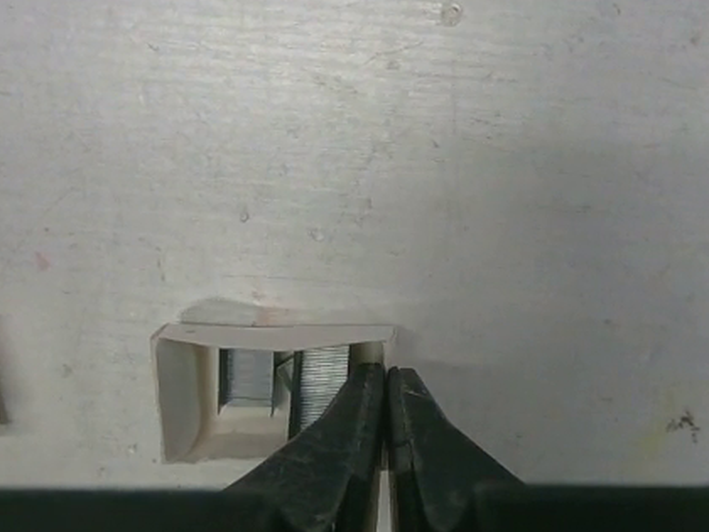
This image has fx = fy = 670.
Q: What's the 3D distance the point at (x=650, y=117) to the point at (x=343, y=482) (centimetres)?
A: 10.3 centimetres
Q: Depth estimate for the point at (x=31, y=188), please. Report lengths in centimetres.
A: 15.8 centimetres
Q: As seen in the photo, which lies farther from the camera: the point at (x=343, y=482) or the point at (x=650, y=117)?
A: the point at (x=650, y=117)
